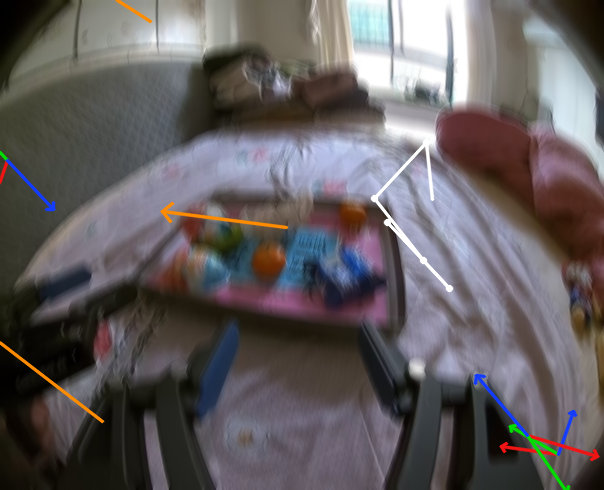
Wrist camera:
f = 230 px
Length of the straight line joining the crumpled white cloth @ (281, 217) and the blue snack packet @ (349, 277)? About 0.115 metres
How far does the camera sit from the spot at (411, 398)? About 0.063 metres
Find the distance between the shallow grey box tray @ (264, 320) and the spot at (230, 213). About 0.245 metres
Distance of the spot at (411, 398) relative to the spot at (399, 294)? About 0.154 metres
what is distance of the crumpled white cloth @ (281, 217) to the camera About 0.276 metres
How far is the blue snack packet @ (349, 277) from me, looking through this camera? About 0.216 metres
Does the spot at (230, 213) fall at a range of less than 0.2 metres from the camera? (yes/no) No
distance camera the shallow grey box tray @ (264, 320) About 0.195 metres
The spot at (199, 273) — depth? About 0.209 metres
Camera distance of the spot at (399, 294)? About 0.205 metres
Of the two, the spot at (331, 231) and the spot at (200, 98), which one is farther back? The spot at (200, 98)
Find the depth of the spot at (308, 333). About 0.194 metres
